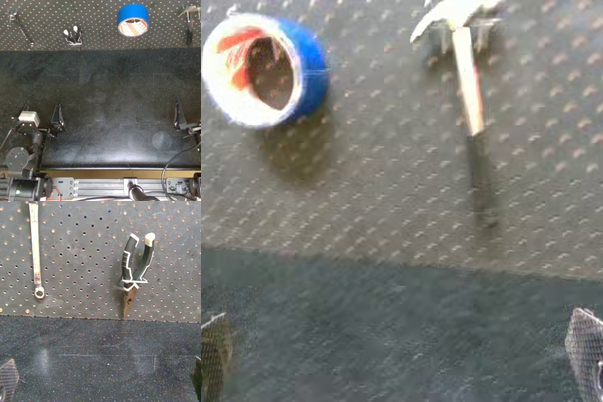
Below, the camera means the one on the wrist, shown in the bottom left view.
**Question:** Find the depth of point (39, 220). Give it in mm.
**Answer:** About 293 mm.

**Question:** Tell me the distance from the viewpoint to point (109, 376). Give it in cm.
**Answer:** About 27.4 cm.

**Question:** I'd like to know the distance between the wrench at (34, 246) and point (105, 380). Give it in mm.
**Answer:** About 246 mm.

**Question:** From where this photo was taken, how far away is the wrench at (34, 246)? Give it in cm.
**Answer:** About 30.8 cm.

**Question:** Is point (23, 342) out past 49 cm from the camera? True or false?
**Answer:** False.

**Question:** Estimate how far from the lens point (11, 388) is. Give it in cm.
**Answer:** About 9.5 cm.

